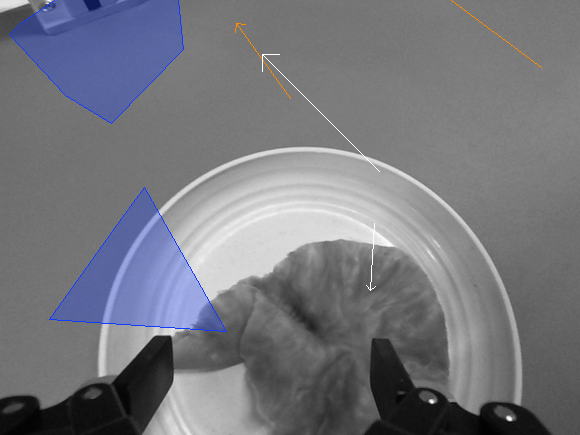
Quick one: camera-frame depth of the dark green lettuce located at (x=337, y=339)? 17.5 centimeters
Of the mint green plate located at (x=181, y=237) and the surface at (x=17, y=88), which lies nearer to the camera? The mint green plate located at (x=181, y=237)
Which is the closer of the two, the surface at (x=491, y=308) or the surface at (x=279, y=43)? The surface at (x=491, y=308)
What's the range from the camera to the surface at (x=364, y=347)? 17.5 centimeters
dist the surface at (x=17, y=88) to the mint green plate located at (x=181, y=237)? 17.2 centimeters
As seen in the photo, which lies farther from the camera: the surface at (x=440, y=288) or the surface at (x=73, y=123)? The surface at (x=73, y=123)
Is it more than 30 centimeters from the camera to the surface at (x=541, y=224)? No
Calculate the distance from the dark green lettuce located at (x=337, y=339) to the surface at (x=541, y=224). 15.3 centimeters
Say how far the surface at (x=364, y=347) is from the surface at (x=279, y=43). 22.4 centimeters
